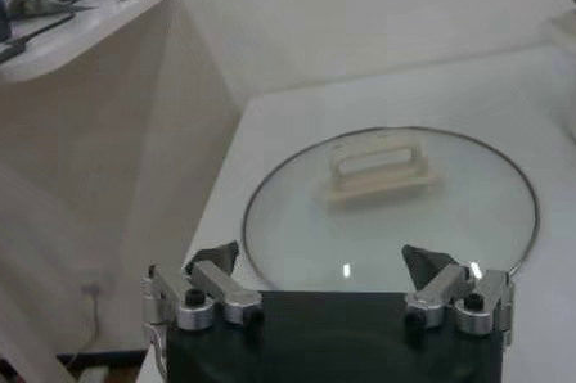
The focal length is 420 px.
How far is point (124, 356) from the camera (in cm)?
115.2
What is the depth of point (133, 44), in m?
0.684
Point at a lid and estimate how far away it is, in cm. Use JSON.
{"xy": [379, 189], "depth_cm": 39.2}
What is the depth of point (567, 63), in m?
0.574
